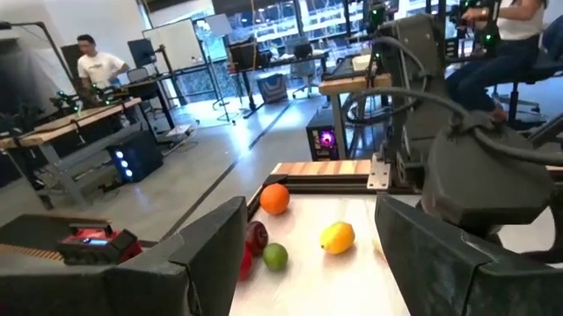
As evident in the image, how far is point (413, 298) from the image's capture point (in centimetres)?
8.0

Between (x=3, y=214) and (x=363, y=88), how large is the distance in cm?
417.2

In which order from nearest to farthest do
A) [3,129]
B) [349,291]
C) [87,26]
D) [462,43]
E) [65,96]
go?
[349,291] < [462,43] < [3,129] < [65,96] < [87,26]

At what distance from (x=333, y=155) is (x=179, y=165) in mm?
2074

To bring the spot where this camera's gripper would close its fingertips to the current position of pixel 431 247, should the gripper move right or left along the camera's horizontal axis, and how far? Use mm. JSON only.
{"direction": "right", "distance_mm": 27}

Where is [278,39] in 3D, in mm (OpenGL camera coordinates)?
(-95, 1940, -4520)

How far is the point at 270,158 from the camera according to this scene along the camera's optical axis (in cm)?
315.1

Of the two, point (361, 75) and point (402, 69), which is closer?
point (402, 69)

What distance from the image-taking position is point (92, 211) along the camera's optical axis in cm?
290.3

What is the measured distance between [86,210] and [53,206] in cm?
61.9

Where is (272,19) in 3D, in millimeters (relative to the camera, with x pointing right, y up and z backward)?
(-192, 2227, -4470)

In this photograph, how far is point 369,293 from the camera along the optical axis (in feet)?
1.52

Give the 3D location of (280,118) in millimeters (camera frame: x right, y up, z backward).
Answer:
(-64, 631, -4306)

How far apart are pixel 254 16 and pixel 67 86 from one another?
284.8cm

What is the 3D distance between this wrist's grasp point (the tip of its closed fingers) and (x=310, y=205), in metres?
0.62

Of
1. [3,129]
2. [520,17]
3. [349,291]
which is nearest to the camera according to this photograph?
[349,291]

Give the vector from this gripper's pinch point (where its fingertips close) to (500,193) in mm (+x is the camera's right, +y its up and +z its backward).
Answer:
(117, 0, -57)

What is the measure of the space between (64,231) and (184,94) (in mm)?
3400

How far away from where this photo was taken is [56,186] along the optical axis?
10.166 ft

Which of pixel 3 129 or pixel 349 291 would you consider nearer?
pixel 349 291

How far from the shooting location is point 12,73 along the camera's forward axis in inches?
126.83

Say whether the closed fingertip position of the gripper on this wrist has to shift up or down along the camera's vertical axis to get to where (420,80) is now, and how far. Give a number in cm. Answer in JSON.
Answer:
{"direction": "up", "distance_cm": 11.0}

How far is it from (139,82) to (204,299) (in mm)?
4326

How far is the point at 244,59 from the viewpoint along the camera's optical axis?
169.06 inches

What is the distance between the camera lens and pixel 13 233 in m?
2.79

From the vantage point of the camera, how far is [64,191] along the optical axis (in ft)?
10.17
